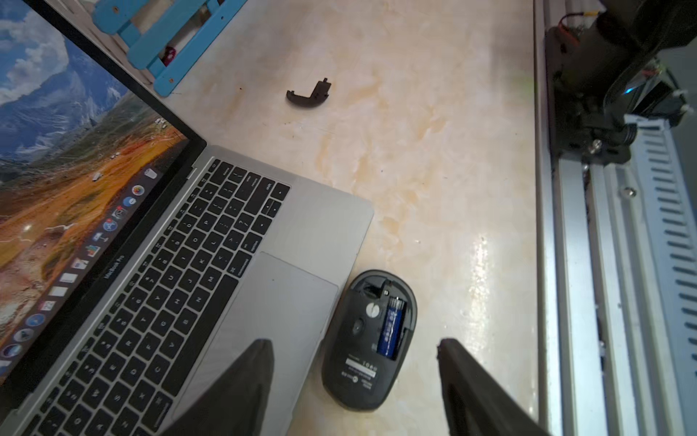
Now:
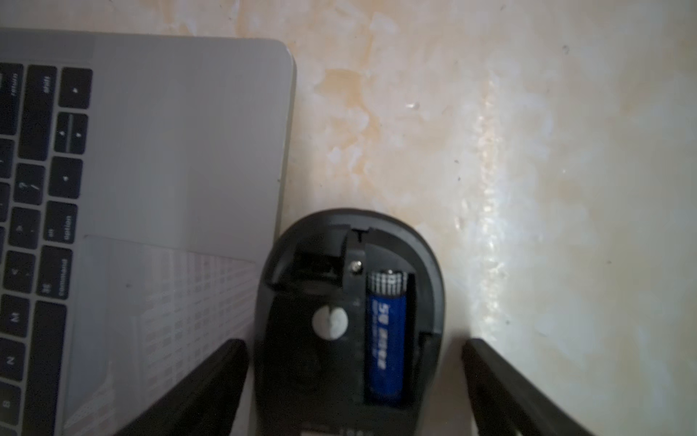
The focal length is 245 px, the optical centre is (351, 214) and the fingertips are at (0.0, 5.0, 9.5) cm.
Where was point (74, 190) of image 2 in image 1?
[263, 231]
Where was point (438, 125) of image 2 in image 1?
[427, 252]
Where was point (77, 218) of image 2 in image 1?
[260, 243]
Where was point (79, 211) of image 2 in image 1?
[262, 240]
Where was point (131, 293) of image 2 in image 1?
[274, 283]
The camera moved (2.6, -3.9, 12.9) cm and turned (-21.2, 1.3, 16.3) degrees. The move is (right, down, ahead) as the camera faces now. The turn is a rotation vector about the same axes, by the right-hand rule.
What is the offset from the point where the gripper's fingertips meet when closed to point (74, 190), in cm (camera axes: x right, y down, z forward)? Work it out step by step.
Same point in image 1: (263, 231)
Lens distortion: small
With the camera's turn undone = (263, 231) rotated by (21.2, -1.3, -16.3) degrees = (250, 166)
Disparity in x = 250 - 74 = 176 px
Pixels from centre = 250 - 351 = -101 px
Depth = (focal length · move right - pixels from centre · move ahead) / disparity = (245 · 2.6 - (-101) · 12.9) / 176 = (637 - (-1302.9)) / 176 = 1939.9 / 176 = 11.0 cm
Right of the camera = (x - centre x) · depth / focal length = (74 - 351) · 11.0 / 245 = -12.4 cm
Down from the camera = (y - centre y) · depth / focal length = (190 - 214) · 11.0 / 245 = -1.1 cm
Offset = (right, down, depth) - fingertips = (-12.4, -1.1, 11.0) - (0.0, 5.0, 9.5) = (-12.4, -6.1, 1.5) cm
Between the fingers? no
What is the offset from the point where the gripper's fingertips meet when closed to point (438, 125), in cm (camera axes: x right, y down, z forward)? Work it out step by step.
Same point in image 1: (427, 252)
Lens distortion: small, but non-square pixels can throw off triangulation
Estimated depth ≈ 10.0 cm
Right of the camera ≈ 3.5 cm
Down from the camera ≈ -3.4 cm
Offset = (right, down, depth) - fingertips = (3.5, -3.4, 10.0) - (0.0, 5.0, 9.5) = (3.5, -8.4, 0.5) cm
Between the fingers? no
